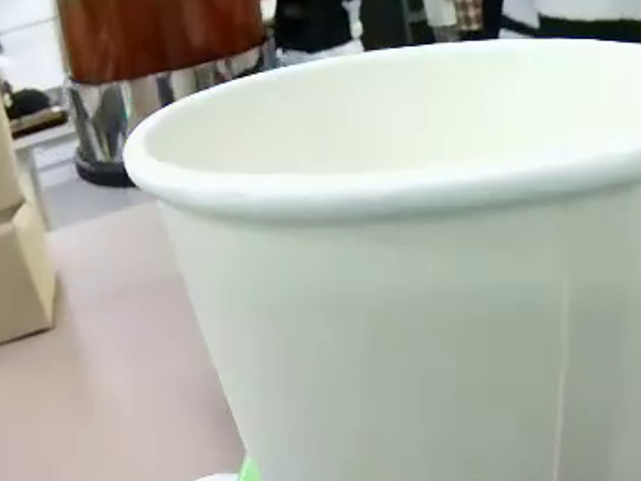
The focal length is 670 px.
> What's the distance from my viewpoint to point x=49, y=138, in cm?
201.7 cm
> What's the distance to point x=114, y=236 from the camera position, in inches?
29.3 in
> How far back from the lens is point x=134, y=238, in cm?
72.7 cm
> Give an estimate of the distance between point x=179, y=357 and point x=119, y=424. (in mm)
77 mm
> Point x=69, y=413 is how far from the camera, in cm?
39.8 cm
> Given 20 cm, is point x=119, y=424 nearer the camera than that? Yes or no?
No
